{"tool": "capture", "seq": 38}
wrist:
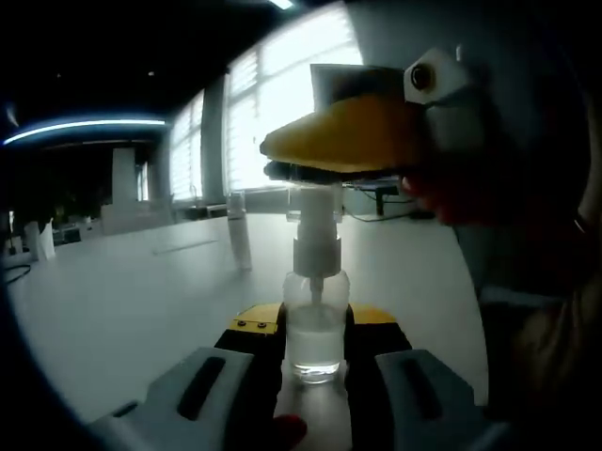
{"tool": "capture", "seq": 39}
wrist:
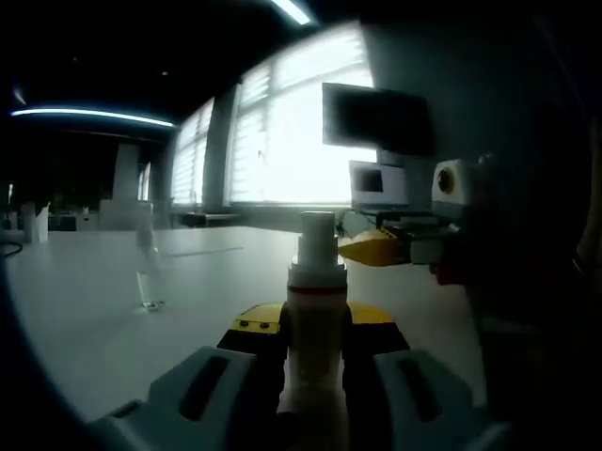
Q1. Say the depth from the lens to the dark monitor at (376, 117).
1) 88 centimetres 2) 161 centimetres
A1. 1) 88 centimetres

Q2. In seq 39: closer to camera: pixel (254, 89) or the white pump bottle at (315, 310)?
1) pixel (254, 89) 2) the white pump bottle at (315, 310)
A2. 2) the white pump bottle at (315, 310)

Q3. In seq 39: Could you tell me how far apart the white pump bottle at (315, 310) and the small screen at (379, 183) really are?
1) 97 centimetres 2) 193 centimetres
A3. 1) 97 centimetres

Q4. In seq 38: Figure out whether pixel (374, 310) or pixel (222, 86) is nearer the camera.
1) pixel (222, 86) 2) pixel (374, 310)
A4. 2) pixel (374, 310)

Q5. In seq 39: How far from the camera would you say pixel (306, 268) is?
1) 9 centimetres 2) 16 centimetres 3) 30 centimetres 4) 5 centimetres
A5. 1) 9 centimetres

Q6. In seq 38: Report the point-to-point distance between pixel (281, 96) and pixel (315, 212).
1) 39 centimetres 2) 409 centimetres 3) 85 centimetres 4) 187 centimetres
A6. 4) 187 centimetres

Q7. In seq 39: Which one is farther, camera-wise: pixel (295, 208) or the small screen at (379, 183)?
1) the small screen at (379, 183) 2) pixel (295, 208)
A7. 2) pixel (295, 208)

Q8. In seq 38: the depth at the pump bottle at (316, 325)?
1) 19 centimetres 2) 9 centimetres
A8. 2) 9 centimetres

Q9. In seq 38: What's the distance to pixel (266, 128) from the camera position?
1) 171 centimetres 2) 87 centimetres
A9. 1) 171 centimetres

